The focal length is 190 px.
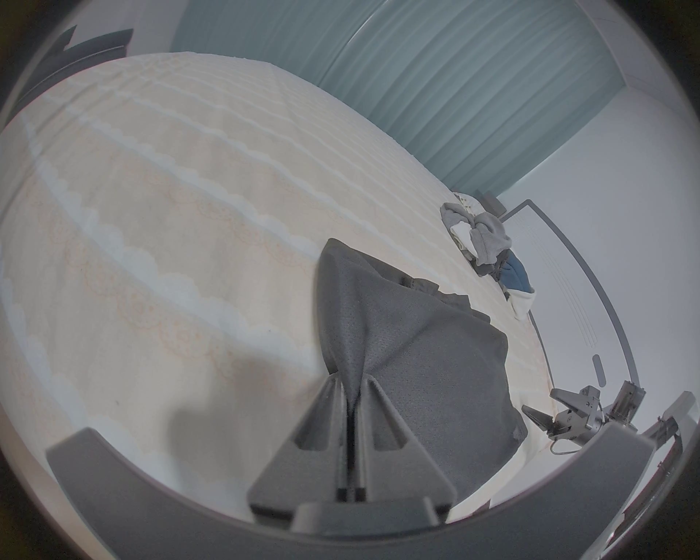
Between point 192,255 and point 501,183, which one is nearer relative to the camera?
point 192,255

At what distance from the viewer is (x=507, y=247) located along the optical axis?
0.408m

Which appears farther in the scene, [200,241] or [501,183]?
[501,183]

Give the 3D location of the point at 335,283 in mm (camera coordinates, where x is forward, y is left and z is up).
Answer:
(120, 8, -2)

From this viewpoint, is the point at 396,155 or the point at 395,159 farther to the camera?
the point at 396,155

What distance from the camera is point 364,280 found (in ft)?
0.441

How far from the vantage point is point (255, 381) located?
0.077m

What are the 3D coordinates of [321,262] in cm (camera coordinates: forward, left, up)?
(13.7, 2.0, 1.3)

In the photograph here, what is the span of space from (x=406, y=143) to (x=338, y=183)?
141.6cm

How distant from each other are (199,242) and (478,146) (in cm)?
181.6

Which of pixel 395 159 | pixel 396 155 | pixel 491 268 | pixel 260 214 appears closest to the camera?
pixel 260 214

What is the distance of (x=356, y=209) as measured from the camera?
0.213 m

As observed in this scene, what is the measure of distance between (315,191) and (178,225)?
5.18 inches

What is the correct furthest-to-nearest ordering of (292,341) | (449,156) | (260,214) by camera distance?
1. (449,156)
2. (260,214)
3. (292,341)

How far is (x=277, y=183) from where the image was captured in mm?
157

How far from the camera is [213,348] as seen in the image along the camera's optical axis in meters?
0.074

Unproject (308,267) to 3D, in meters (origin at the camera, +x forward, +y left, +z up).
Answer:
(0.132, 0.028, 0.009)

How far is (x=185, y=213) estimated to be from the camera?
93 millimetres

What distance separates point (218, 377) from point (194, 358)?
14 millimetres

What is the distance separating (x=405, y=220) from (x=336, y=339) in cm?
24.5

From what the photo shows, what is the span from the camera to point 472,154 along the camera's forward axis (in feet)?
3.819

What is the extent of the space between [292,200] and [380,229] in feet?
0.357

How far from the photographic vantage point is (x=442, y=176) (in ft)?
4.517
